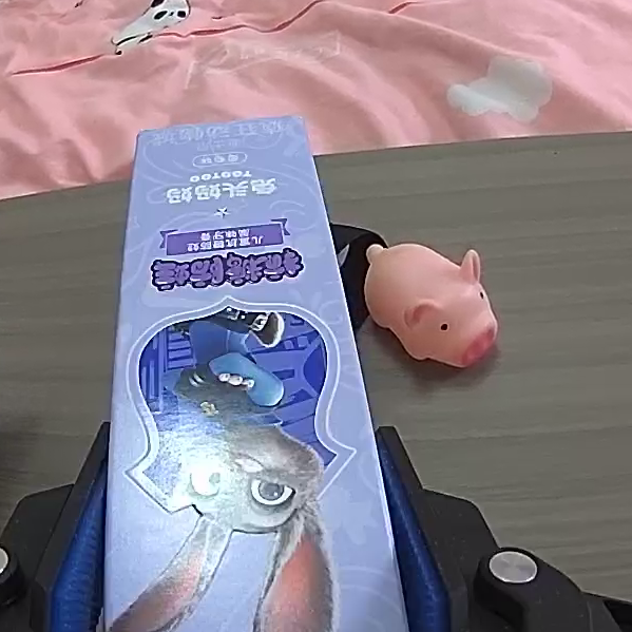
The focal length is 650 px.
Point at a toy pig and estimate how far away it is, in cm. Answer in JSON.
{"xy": [428, 311], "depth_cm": 19.8}
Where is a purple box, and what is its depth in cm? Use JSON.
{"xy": [249, 417], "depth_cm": 10.3}
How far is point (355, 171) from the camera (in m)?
0.291
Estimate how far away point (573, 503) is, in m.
0.165
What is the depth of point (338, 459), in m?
0.097
